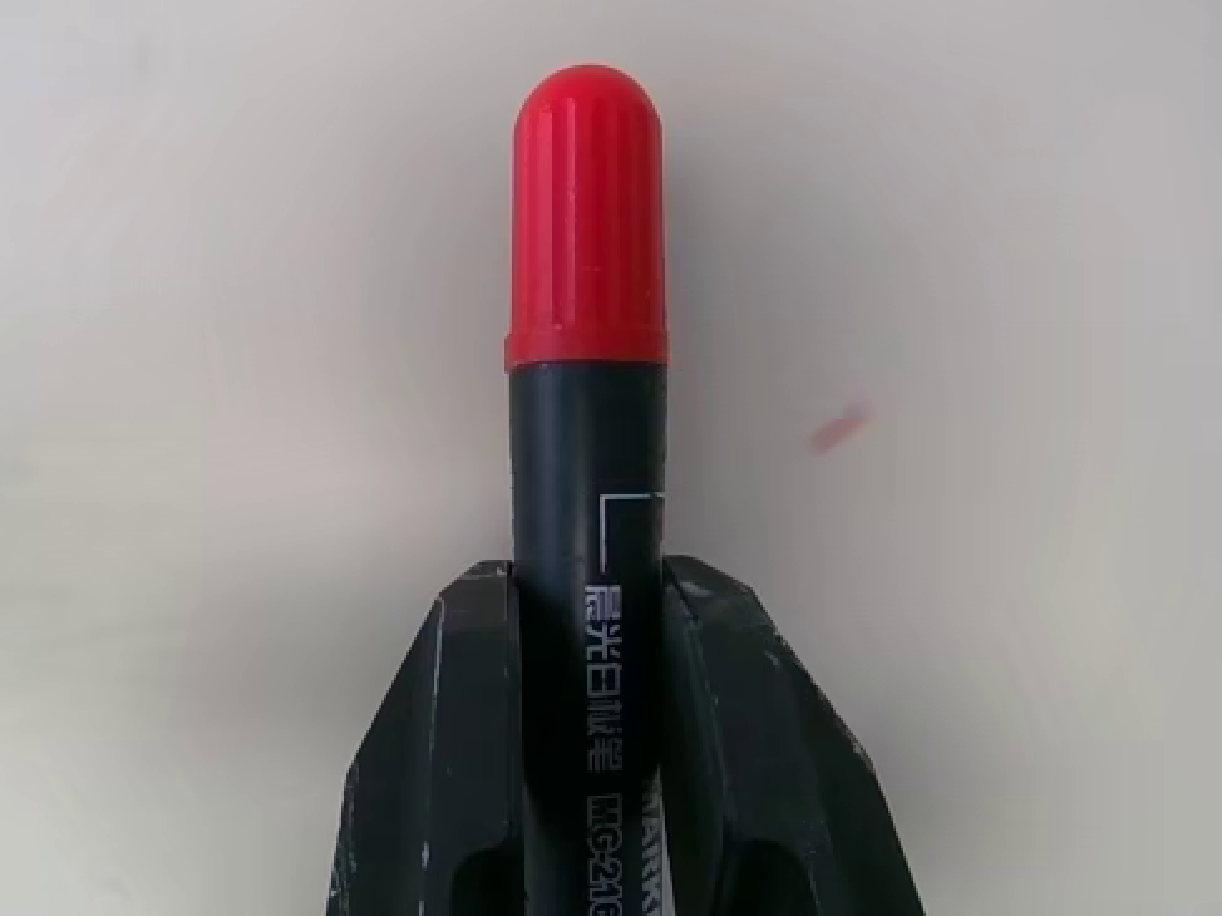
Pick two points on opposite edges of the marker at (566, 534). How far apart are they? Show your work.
Actual span ≈ 1.7 cm
Edges: (515, 534), (661, 534)
Span in pixels = 661 − 515 = 146 px
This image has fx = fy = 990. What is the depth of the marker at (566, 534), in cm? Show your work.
Depth = focal length × actual span / span in pixels = 990 × 1.7 / 146 = 11.5 cm
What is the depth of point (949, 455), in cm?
16.0
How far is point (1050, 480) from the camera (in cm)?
16.3
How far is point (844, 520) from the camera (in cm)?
15.8
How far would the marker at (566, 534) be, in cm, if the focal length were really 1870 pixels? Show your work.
Depth = focal length × actual span / span in pixels = 1870 × 1.7 / 146 = 21.8 cm
